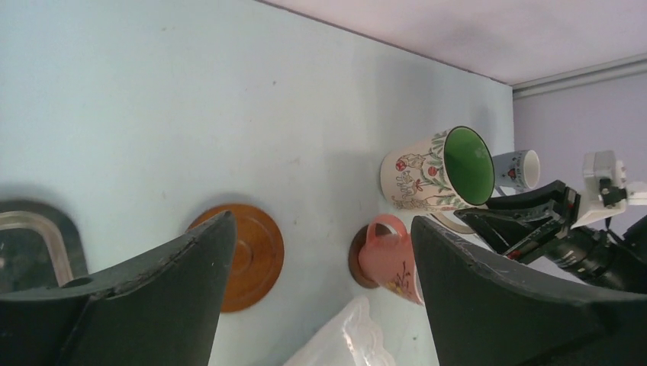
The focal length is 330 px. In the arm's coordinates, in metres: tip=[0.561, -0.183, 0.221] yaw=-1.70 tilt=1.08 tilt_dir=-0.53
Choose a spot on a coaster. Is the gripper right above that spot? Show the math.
Coaster: at (257, 264)
Spot straight below the gripper: (194, 213)
Offset right in the image ≈ 0.064 m
Offset up in the image ≈ -0.054 m
Image right, in the arm's axes = (cos(yaw), sin(yaw)) = (cos(-1.70), sin(-1.70)) = (-0.129, -0.992)
Image up, in the arm's axes = (-sin(yaw), cos(yaw)) = (0.992, -0.129)
Move = offset right × image right + offset up × image up = 0.064 × (-0.129, -0.992) + (-0.054) × (0.992, -0.129) = (-0.062, -0.057) m
Target = tip + move = (0.561, -0.183) + (-0.062, -0.057) = (0.499, -0.240) m
Length of the move = √((-0.062)² + (-0.057)²) = 0.084 m
Lined up (within 0.02 m)? 0.084 ≥ 0.02, so no
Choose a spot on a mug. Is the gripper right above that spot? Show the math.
Mug: at (436, 174)
Spot straight below the gripper: (194, 213)
Offset right in the image ≈ 0.247 m
Offset up in the image ≈ 0.044 m
Image right, in the arm's axes = (cos(yaw), sin(yaw)) = (cos(-1.70), sin(-1.70)) = (-0.129, -0.992)
Image up, in the arm's axes = (-sin(yaw), cos(yaw)) = (0.992, -0.129)
Move = offset right × image right + offset up × image up = 0.247 × (-0.129, -0.992) + 0.044 × (0.992, -0.129) = (0.012, -0.251) m
Target = tip + move = (0.561, -0.183) + (0.012, -0.251) = (0.573, -0.434) m
Length of the move = √(0.012² + (-0.251)²) = 0.251 m
Lined up (within 0.02 m)? 0.251 ≥ 0.02, so no
